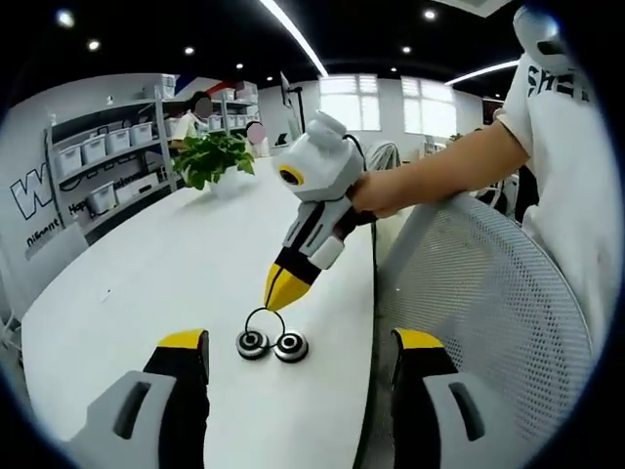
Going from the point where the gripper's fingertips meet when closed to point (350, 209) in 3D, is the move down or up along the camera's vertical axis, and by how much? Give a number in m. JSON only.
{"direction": "up", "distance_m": 0.086}

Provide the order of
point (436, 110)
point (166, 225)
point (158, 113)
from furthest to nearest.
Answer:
point (436, 110), point (158, 113), point (166, 225)

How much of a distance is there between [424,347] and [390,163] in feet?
3.76

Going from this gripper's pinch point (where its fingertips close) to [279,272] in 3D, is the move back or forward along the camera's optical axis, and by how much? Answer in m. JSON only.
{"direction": "forward", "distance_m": 0.097}

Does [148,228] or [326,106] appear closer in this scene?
[148,228]

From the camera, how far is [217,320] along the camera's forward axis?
0.924 feet

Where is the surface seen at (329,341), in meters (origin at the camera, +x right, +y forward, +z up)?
(0.030, 0.245, -0.134)

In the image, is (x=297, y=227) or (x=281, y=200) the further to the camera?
(x=281, y=200)

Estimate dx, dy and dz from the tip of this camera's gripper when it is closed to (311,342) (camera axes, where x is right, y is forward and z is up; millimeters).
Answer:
(2, 130, -77)

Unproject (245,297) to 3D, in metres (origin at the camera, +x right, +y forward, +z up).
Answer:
(-0.102, 0.327, -0.099)

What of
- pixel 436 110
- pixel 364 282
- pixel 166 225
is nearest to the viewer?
pixel 364 282

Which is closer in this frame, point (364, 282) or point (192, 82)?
point (364, 282)

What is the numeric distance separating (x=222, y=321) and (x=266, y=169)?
1.22 meters

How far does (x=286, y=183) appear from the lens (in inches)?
8.53

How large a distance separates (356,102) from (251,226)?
19.045 feet

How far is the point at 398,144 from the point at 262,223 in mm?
5904

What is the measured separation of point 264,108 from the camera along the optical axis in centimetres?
505.7

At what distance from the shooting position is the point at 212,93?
121.78 inches

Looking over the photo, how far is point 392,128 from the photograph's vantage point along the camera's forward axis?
15.973 ft

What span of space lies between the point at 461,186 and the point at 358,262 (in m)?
0.23

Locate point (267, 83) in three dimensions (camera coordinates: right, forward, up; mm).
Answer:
(-1130, 4611, 4428)

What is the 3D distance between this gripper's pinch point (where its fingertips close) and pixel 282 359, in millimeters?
135

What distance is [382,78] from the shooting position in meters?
4.19

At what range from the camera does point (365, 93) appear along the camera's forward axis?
14.867 feet

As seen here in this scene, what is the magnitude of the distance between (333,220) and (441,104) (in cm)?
672.6

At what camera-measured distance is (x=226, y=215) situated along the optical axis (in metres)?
0.66

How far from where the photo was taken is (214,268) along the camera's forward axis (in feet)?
1.32
